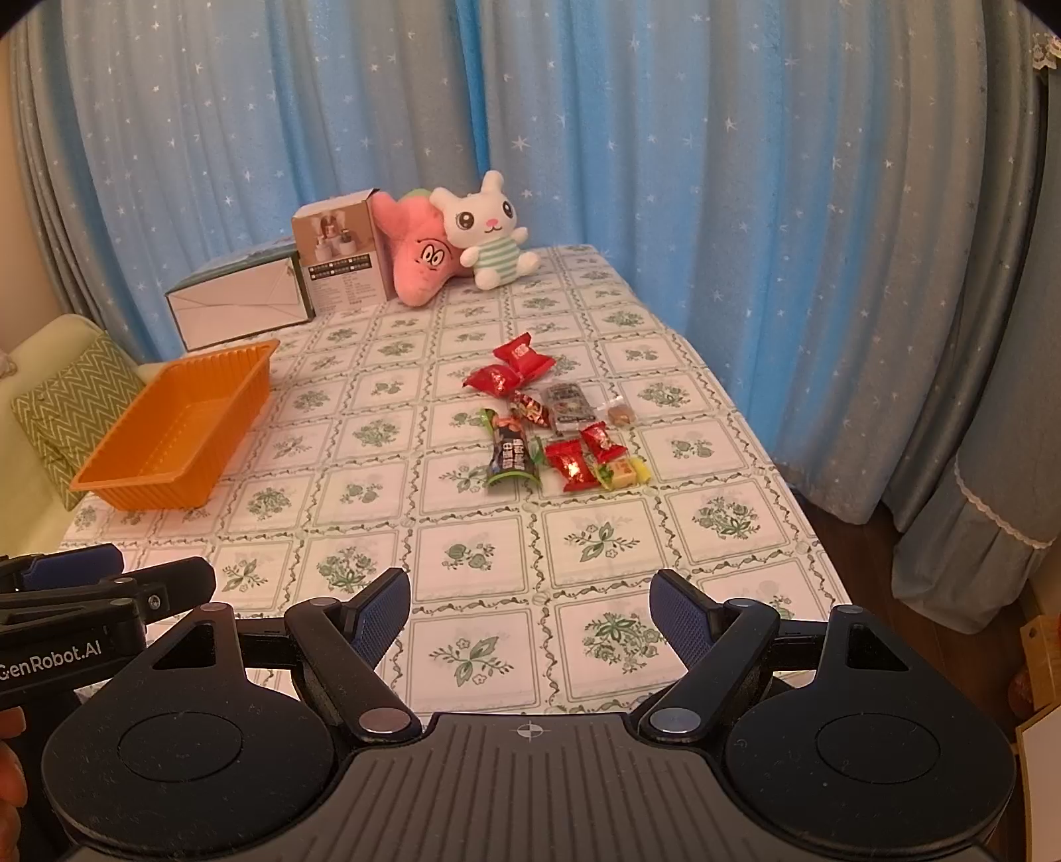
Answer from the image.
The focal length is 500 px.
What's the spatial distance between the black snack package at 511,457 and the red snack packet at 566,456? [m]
0.049

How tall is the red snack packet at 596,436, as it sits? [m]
0.018

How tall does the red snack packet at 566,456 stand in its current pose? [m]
0.020

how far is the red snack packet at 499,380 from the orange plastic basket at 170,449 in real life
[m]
0.445

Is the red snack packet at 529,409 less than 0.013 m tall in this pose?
no

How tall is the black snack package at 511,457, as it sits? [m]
0.023

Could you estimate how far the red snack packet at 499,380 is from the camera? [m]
0.511

